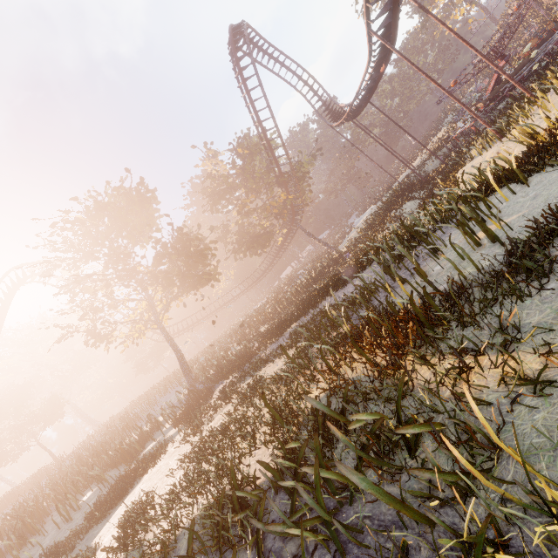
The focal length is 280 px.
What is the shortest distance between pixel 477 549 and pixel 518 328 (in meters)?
2.50

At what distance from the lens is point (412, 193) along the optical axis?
2373 centimetres

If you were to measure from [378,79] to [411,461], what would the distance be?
25.5m

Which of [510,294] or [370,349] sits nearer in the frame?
[510,294]

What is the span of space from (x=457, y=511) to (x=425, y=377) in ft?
6.42

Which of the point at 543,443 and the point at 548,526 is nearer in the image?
the point at 548,526

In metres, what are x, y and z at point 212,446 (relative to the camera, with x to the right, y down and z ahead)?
(-1.83, 4.60, 7.64)

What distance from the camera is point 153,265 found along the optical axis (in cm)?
1842

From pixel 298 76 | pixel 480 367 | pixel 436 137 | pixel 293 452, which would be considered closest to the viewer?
pixel 480 367

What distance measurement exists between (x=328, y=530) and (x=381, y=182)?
74.6 m

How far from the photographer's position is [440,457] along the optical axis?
8.84 ft

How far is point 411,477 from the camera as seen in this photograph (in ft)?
8.97

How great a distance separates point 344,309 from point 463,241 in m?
3.70

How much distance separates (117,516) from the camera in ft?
28.8

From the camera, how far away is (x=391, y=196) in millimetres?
25984

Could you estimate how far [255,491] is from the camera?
13.9ft

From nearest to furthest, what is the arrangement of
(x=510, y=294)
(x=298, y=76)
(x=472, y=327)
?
(x=510, y=294)
(x=472, y=327)
(x=298, y=76)

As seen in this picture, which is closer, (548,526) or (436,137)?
(548,526)

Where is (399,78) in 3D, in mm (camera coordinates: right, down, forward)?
(30297, -50203, 70000)

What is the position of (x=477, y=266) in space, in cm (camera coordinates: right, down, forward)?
(363, -23, 510)

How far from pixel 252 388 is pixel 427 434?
7326 mm

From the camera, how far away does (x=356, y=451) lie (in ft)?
9.34

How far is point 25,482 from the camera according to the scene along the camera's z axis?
97.1 feet
